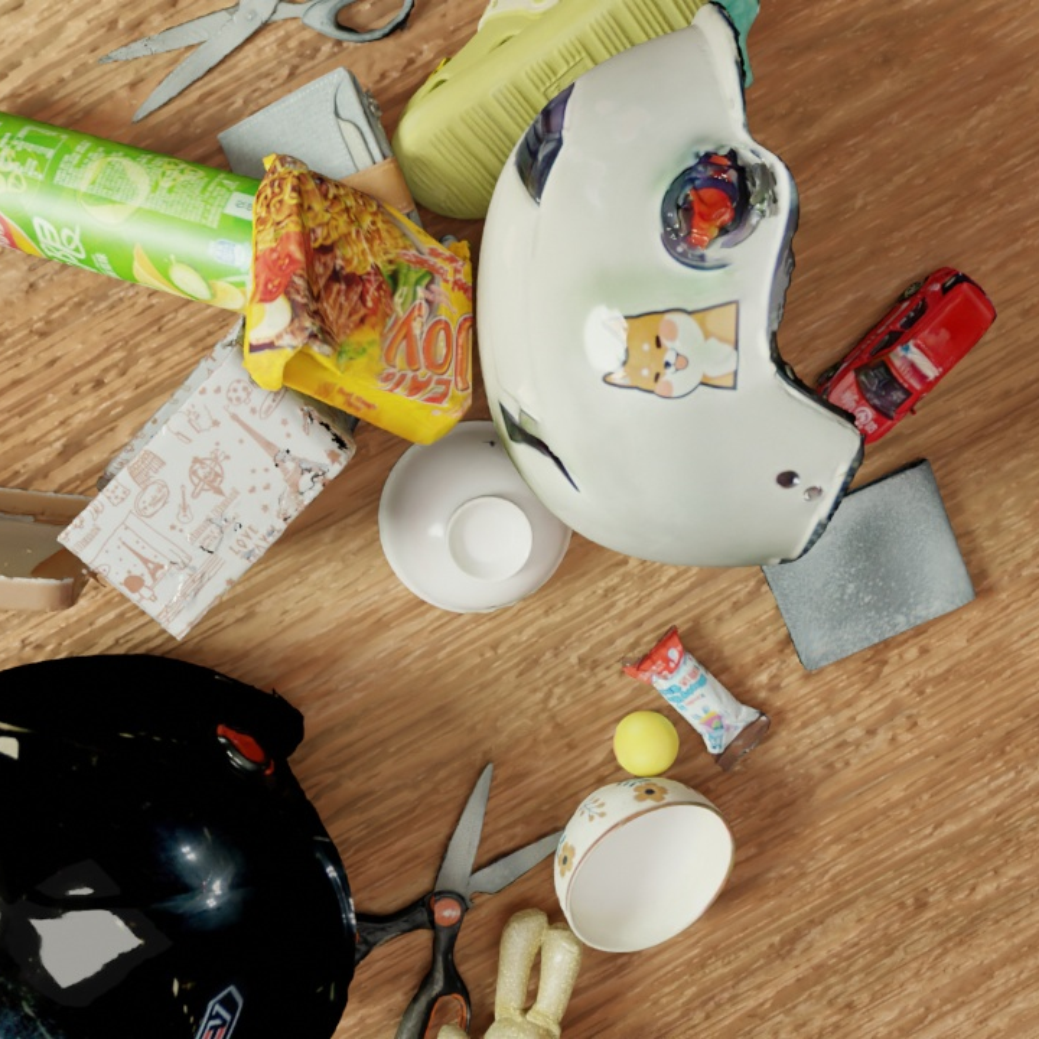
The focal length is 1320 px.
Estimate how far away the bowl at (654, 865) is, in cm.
81.3
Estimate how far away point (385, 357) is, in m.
0.759
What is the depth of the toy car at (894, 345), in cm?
78.6
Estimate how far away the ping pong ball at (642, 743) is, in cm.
81.9
